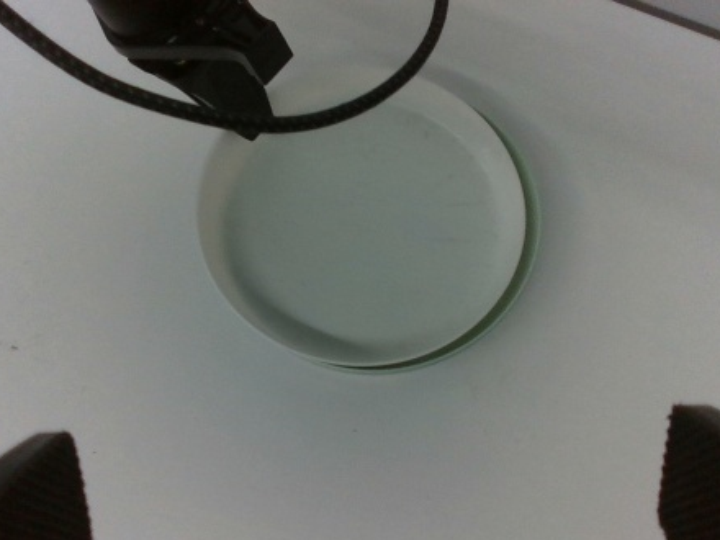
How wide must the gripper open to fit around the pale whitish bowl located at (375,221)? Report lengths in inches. Approximately 7.5 in.
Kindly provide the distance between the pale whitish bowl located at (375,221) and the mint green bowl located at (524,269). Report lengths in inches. About 3.6 in.
